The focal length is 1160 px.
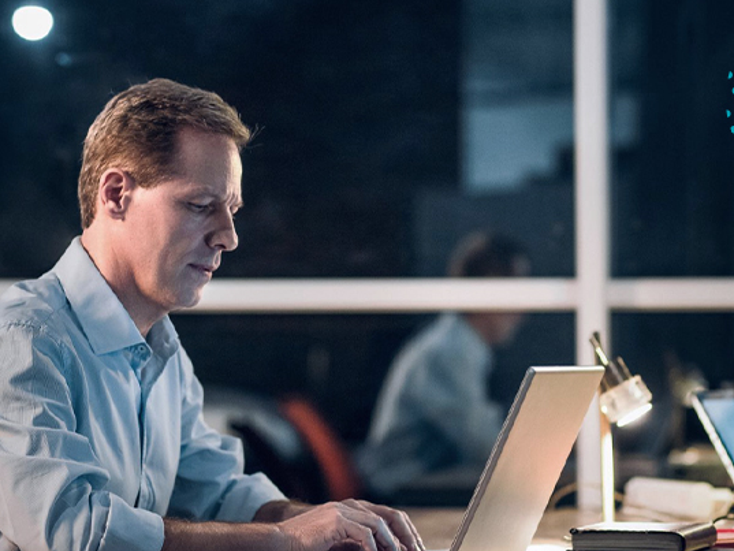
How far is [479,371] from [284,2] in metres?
1.20

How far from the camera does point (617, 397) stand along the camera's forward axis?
2.08 meters

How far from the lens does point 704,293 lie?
3.00 m

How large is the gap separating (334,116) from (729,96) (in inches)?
42.9

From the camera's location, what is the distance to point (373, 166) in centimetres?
330

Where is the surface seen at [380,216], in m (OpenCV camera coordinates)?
(0.04, -0.17, 3.29)

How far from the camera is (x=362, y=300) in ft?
10.3

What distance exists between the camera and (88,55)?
133 inches

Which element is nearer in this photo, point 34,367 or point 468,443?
point 34,367

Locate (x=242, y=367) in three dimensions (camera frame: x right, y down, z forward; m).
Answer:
(-0.36, 0.27, 3.36)

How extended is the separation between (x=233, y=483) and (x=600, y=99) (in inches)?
57.3

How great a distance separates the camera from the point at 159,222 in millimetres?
2002

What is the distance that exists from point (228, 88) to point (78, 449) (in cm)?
187

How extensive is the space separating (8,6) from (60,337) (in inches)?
75.6

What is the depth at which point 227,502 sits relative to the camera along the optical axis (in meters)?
2.20

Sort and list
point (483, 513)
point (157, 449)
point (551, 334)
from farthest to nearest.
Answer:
point (551, 334) > point (157, 449) > point (483, 513)

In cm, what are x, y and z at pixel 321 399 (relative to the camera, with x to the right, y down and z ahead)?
(-13, 36, 335)

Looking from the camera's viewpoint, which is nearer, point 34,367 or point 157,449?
point 34,367

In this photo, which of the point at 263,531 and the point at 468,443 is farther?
the point at 468,443

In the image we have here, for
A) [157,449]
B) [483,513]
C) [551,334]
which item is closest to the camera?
[483,513]

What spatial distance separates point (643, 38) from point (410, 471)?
4.48ft

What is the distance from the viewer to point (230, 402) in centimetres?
340

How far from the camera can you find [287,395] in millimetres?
3375
